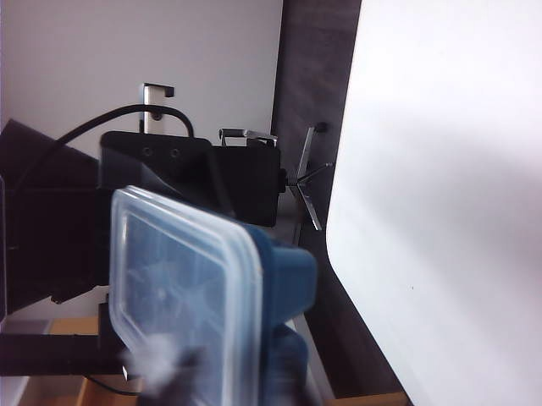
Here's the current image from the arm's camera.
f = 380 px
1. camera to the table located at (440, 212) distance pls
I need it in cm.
29.9 cm
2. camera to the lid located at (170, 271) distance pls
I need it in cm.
13.4 cm
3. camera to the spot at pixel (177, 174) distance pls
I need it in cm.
21.6 cm
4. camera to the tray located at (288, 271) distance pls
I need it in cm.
11.4 cm
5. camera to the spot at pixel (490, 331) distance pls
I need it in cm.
25.1 cm
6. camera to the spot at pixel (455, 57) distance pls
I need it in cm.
28.3 cm
